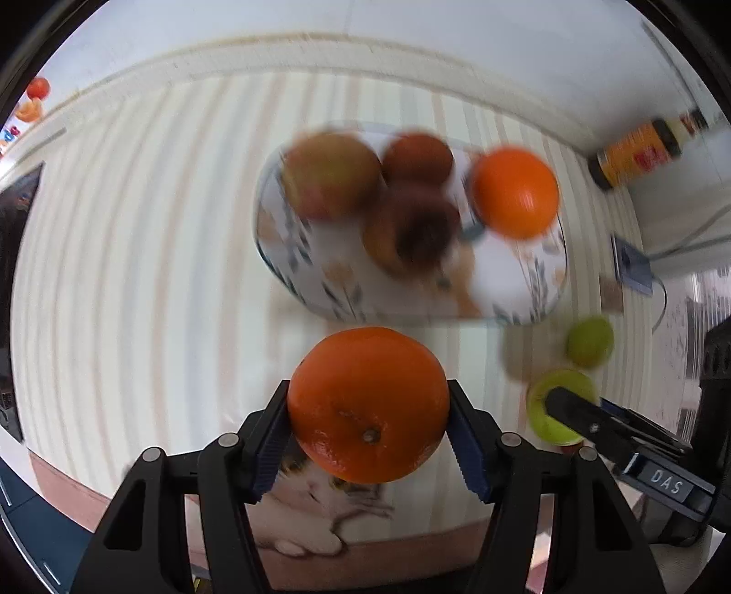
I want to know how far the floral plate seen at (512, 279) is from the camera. Approximately 8.9 in.
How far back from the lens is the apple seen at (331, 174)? Approximately 5.7 in.
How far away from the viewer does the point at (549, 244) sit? Approximately 8.9 in.
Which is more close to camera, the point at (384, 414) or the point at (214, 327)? The point at (384, 414).
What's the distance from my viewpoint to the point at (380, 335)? Approximately 3.7 in.
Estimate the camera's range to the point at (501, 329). Approximately 8.9 in.
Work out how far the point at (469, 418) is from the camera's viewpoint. Approximately 3.3 in.
